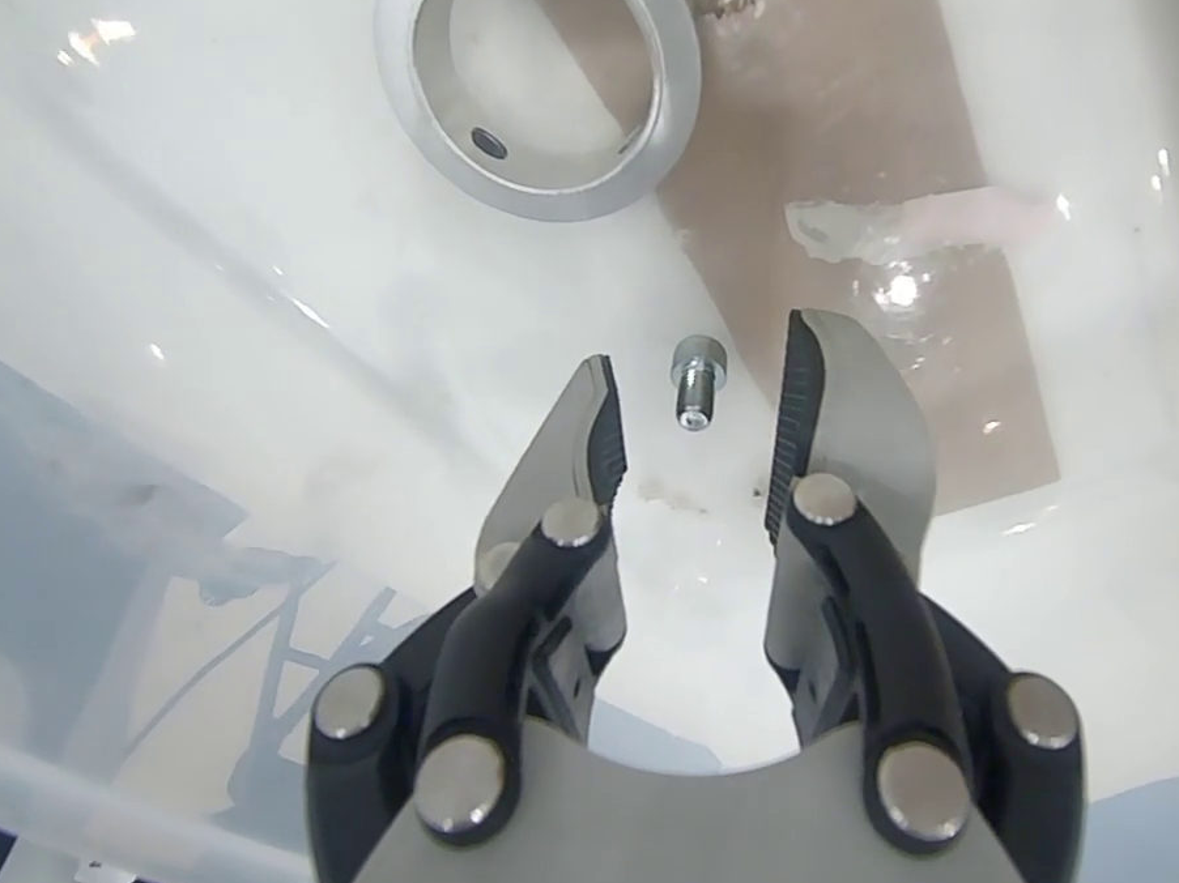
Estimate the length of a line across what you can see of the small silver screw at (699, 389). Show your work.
True size: about 2.2 cm
Edge pixels: (699, 335), (699, 431)
Size in the image = 431 - 335 = 96 px
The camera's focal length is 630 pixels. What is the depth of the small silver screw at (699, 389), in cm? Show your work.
Distance from the camera = focal length * true size / size in the image = 630 * 2.2 / 96 = 14.4 cm
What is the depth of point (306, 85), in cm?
11.0
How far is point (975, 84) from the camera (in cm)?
11.1
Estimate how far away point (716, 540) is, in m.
0.194
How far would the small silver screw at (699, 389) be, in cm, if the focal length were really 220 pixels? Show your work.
Distance from the camera = focal length * true size / size in the image = 220 * 2.2 / 96 = 5.0 cm
